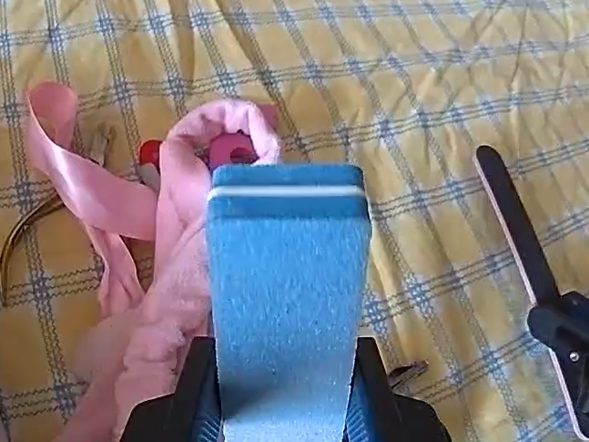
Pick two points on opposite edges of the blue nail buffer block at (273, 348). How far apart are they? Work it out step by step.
Physical span ~ 2.5 cm
Opposite edges: (216, 348), (355, 348)
Apparent span = 355 - 216 = 139 px
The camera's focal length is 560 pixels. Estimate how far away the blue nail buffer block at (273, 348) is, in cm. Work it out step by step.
Distance = focal length * physical span / apparent span = 560 * 2.5 / 139 = 10.1 cm
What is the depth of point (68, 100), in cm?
23.5
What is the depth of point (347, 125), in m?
0.304
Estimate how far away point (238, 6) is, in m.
0.323
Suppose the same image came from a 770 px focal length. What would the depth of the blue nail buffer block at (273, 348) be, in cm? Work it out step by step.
Distance = focal length * physical span / apparent span = 770 * 2.5 / 139 = 13.8 cm
